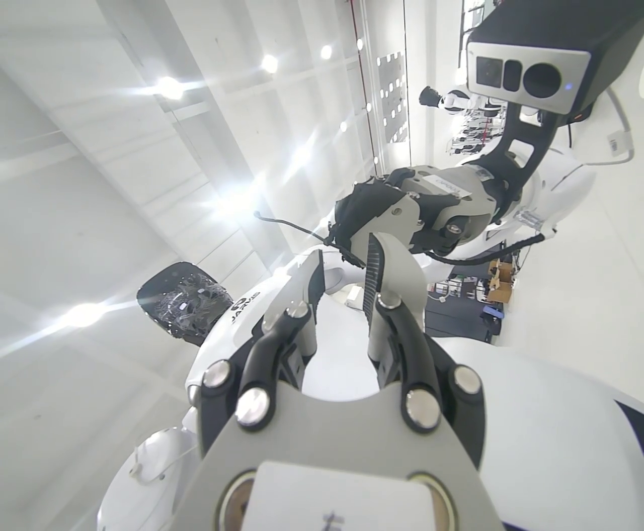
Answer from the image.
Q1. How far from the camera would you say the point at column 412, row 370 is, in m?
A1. About 0.07 meters

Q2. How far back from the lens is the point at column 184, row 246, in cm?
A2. About 424 centimeters

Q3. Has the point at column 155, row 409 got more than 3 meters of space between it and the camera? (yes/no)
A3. Yes

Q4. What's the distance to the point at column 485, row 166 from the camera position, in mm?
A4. About 193 millimeters

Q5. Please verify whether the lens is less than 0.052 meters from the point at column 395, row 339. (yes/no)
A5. No

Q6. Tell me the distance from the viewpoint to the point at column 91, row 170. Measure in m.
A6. About 3.22 meters

